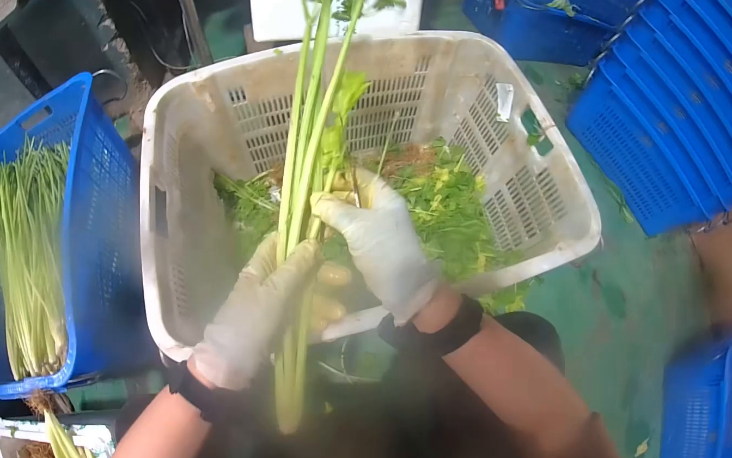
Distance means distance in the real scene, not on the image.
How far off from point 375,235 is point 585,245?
37.3cm

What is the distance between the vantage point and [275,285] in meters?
0.25

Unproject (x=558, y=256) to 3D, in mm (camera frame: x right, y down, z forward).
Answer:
(275, 35, 421)

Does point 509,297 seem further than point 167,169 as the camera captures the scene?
Yes

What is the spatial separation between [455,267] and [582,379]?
17.94 inches

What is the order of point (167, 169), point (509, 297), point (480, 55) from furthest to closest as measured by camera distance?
point (509, 297) → point (480, 55) → point (167, 169)

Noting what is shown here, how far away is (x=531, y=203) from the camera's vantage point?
607mm

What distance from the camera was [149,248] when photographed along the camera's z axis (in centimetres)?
37.6

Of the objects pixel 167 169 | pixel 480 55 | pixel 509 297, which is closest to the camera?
pixel 167 169

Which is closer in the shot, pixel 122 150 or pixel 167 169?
pixel 167 169

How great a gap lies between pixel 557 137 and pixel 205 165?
0.71 metres

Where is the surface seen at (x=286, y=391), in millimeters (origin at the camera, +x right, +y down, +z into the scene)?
(-78, 159, 295)

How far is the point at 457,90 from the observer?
28.00 inches

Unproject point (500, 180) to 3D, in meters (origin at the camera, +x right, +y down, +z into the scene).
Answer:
(0.294, -0.110, 0.691)

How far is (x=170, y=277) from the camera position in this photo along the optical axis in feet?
1.36

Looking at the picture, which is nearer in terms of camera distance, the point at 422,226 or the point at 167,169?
the point at 167,169

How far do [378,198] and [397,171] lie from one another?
0.56 meters

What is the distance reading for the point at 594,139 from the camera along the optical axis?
92.0 cm

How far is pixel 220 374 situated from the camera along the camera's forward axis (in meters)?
0.23

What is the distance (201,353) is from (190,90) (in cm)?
46.4

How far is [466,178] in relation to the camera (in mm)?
795

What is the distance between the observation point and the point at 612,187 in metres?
0.91

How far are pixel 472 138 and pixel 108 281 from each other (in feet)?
2.75
